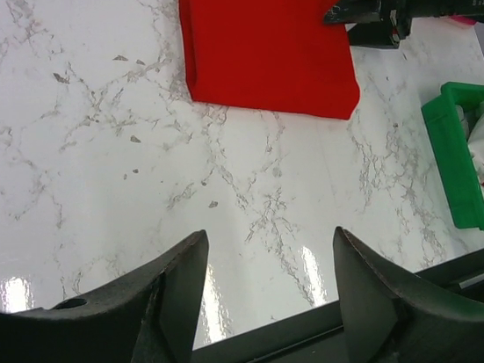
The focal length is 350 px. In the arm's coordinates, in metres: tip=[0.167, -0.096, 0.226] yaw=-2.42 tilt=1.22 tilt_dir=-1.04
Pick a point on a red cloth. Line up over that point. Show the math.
Red cloth: at (261, 51)
Going straight down, the gripper lands at: (166, 273)
Error right in the image ≈ 0.086 m
Error up in the image ≈ 0.273 m
Image right, in the arm's axes = (cos(yaw), sin(yaw)) = (cos(-2.42), sin(-2.42)) = (-0.751, -0.661)
Image up, in the arm's axes = (-sin(yaw), cos(yaw)) = (0.661, -0.751)
Move = error right · image right + error up · image up = 0.086 · (-0.751, -0.661) + 0.273 · (0.661, -0.751) = (0.116, -0.262) m
Target = tip + move = (0.167, -0.096) + (0.116, -0.262) = (0.283, -0.358) m
Distance to move = √(0.116² + (-0.262)²) = 0.287 m
Lined up before the move (within 0.02 m)? 0.287 ≥ 0.02, so no
